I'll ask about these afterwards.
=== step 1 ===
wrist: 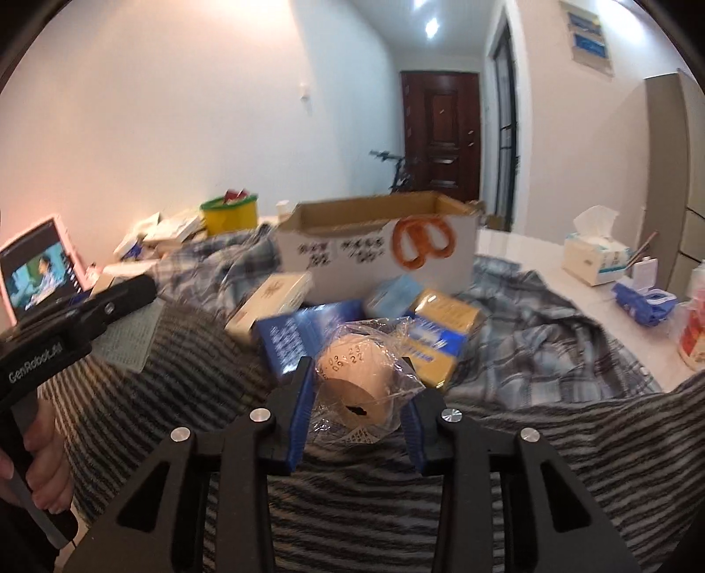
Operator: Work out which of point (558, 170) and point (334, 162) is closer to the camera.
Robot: Point (558, 170)
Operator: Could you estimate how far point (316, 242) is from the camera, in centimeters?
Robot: Approximately 27 cm
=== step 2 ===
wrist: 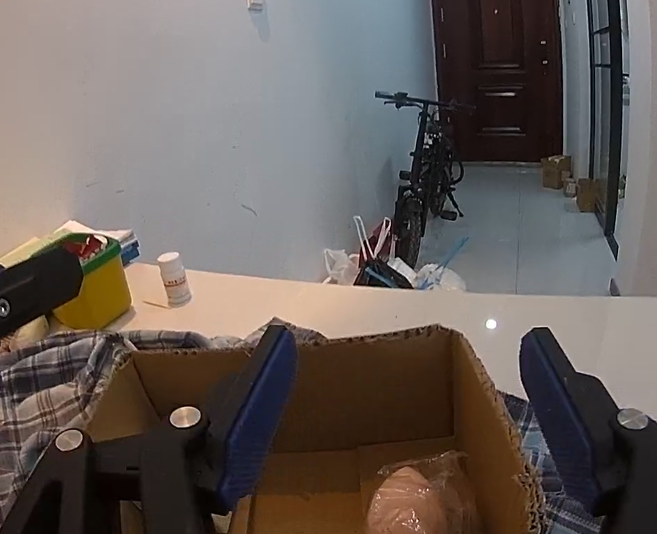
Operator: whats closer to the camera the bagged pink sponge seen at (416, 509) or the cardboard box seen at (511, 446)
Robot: The cardboard box
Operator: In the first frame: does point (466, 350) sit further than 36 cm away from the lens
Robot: No
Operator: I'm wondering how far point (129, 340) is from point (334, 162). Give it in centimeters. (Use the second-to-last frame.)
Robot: Approximately 180 cm
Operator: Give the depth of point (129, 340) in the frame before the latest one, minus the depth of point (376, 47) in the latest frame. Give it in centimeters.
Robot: -206 cm
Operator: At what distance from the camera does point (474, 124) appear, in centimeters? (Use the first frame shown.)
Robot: Approximately 309 cm
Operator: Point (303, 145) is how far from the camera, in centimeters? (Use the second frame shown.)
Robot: Approximately 159 cm
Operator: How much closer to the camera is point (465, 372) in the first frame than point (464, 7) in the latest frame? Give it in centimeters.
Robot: 304 cm
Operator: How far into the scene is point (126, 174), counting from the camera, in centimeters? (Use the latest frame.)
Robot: Approximately 87 cm
